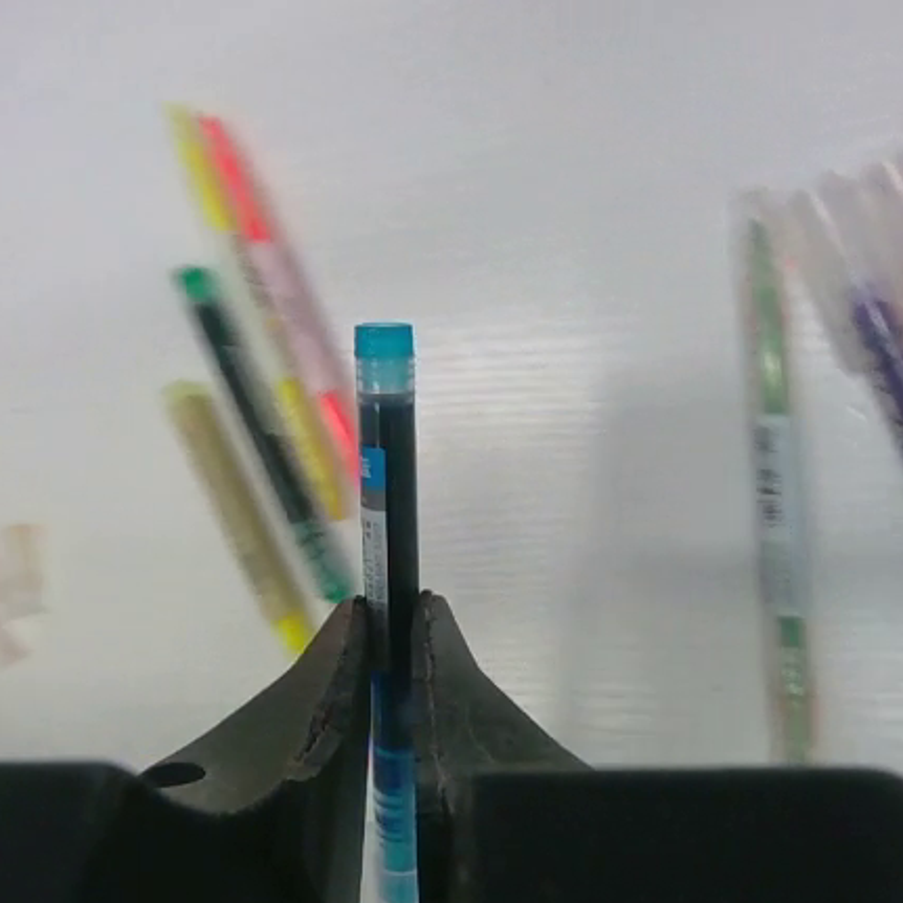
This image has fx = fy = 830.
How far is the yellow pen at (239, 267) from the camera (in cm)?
24.4
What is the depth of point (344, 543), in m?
0.239
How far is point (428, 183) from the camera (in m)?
0.216
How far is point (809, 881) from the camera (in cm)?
3.1
